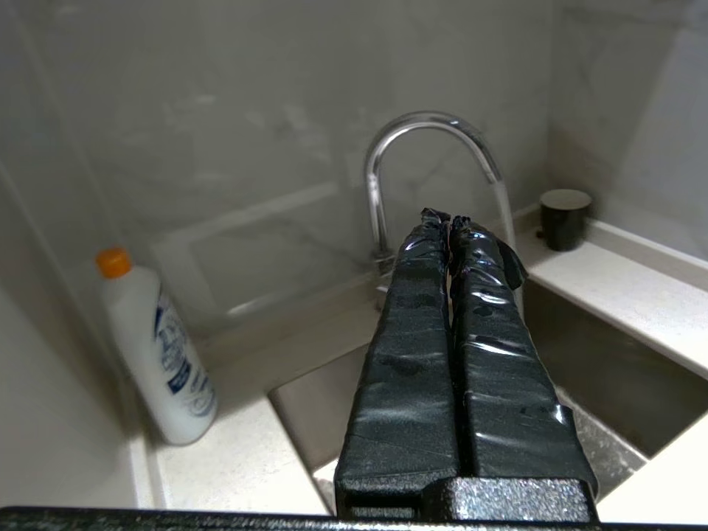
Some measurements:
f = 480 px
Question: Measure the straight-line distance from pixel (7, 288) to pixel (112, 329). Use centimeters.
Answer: The straight-line distance between pixel (7, 288) and pixel (112, 329) is 11.0 cm.

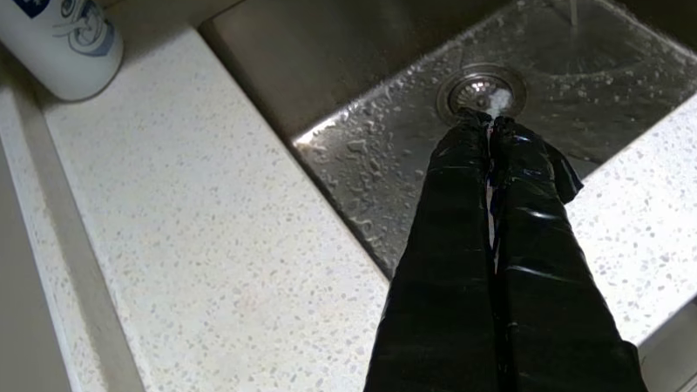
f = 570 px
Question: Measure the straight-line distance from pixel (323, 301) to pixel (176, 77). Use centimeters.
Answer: The straight-line distance between pixel (323, 301) and pixel (176, 77) is 27.4 cm.

